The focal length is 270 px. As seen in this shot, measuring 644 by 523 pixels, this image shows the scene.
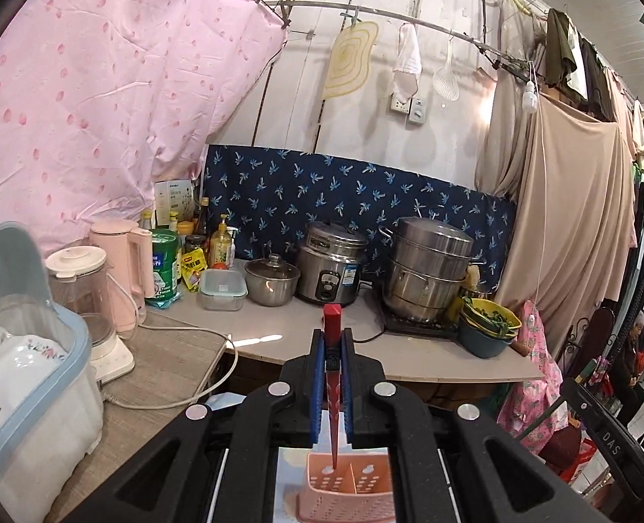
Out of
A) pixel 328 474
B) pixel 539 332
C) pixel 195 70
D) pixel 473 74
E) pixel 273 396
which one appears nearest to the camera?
pixel 273 396

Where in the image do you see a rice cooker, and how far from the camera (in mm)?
(331, 268), 887 mm

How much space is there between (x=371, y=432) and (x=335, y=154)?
3.979ft

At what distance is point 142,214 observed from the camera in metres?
0.747

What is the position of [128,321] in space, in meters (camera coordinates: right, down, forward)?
(-0.466, 0.142, 0.515)

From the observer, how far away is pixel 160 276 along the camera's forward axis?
66.5 cm

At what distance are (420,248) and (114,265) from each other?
82.1cm

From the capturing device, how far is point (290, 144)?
3.740 feet

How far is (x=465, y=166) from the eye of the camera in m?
1.154

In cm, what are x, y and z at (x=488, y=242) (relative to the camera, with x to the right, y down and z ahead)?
(74.8, -8.7, 105.4)

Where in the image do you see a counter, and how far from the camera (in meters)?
[260, 332], 0.722 meters

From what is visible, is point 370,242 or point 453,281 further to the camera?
point 370,242

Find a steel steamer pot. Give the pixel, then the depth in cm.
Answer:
[428,270], 79.4 cm

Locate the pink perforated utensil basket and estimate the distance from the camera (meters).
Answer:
(346,497), 0.224 meters

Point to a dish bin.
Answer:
(29, 376)

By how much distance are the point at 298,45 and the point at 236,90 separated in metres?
0.398

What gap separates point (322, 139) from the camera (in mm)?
1134

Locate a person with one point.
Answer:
(631, 362)

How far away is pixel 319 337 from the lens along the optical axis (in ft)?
0.378

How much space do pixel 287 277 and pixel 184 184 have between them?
60.5 cm

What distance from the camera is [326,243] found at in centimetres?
88.3

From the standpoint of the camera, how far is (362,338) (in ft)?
2.589

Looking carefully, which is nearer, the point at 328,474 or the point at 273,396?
the point at 273,396
